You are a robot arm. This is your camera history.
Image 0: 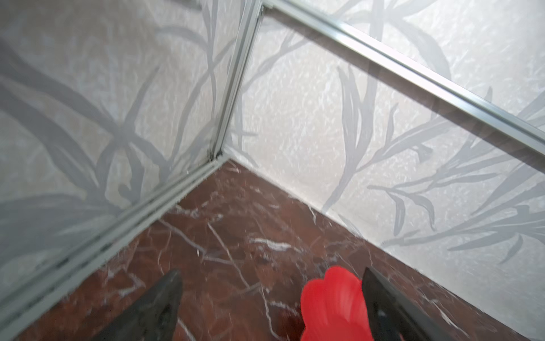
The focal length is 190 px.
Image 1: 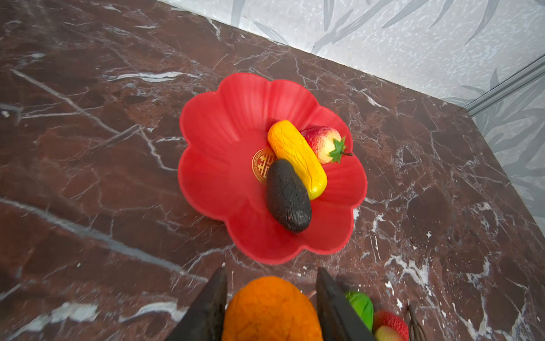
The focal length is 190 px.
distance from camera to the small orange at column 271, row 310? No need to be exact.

0.08 metres.

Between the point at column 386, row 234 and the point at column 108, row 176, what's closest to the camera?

The point at column 108, row 176.

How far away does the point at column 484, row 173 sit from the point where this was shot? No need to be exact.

0.50 metres.

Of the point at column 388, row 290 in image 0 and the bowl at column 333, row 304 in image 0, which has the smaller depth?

The point at column 388, row 290 in image 0.

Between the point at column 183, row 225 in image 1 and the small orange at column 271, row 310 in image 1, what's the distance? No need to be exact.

0.18 metres.

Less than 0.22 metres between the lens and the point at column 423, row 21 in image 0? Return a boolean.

False

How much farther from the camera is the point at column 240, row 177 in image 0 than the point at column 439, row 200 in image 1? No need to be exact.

0.15 metres.

